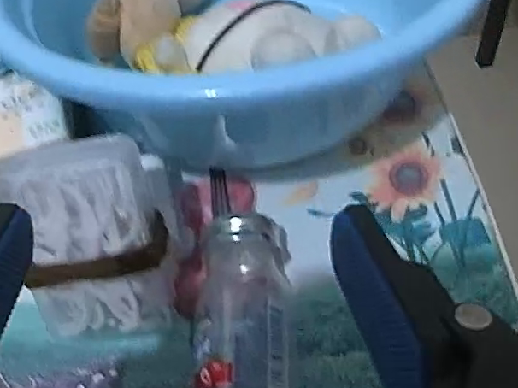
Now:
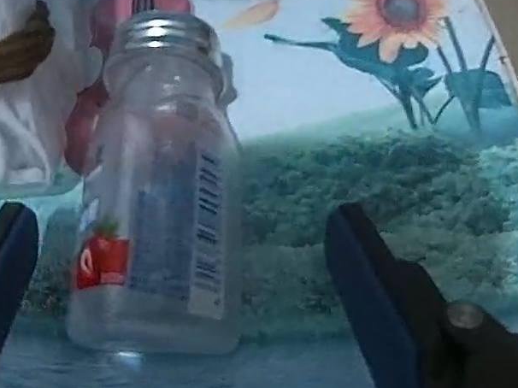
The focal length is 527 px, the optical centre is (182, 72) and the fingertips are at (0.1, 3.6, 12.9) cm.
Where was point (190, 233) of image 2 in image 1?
[266, 355]
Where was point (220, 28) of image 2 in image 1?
[277, 213]
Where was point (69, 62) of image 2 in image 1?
[175, 245]
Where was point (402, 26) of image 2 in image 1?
[408, 191]
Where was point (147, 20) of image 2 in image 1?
[228, 219]
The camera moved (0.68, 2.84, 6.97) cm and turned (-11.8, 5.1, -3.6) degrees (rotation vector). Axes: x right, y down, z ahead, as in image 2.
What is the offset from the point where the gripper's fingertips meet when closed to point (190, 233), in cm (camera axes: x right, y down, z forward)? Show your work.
Same point in image 1: (266, 355)
Lens distortion: too large to triangulate
Depth ≈ 9.9 cm
Right of the camera = (x − centre x) × depth ÷ focal length = (190 − 182) × 9.9 ÷ 527 = 0.2 cm
Down from the camera = (y − centre y) × depth ÷ focal length = (233 − 72) × 9.9 ÷ 527 = 3.0 cm
Offset = (right, down, depth) − fingertips = (0.2, 3.0, 9.9) − (0.1, 3.6, 12.9) = (0.1, -0.6, -3.0) cm
Would closing now pinch that exact spot? maybe
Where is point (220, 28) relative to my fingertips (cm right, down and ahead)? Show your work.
Same point in image 1: (277, 213)
Lens distortion: too large to triangulate
Depth ≈ 17.0 cm
Right of the camera = (x − centre x) × depth ÷ focal length = (220 − 182) × 17.0 ÷ 527 = 1.2 cm
Down from the camera = (y − centre y) × depth ÷ focal length = (28 − 72) × 17.0 ÷ 527 = -1.4 cm
Offset = (right, down, depth) − fingertips = (1.2, -1.4, 17.0) − (0.1, 3.6, 12.9) = (1.1, -5.0, 4.1) cm
Would closing now pinch that exact spot? no
